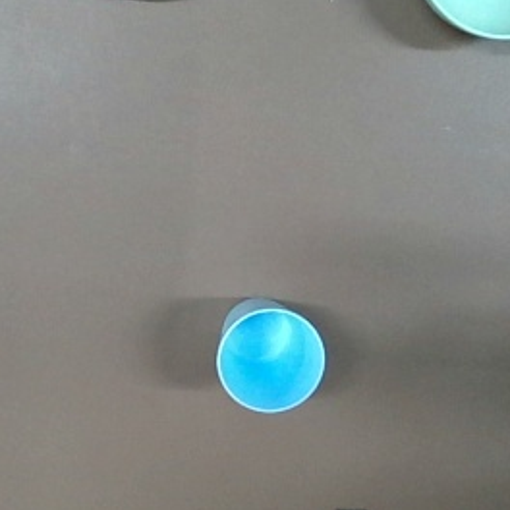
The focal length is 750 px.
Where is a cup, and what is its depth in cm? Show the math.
Position in the image: (273, 354)
Opposite edges: (259, 412), (282, 306)
Size in pixels = √((282 - 259)² + (412 - 306)²) = 108 px
True size ≈ 8.8 cm
Depth = focal length × true size / size in pixels = 750 × 8.8 / 108 = 61.1 cm
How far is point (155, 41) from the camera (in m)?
0.580
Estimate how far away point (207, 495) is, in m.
0.645
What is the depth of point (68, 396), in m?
0.631
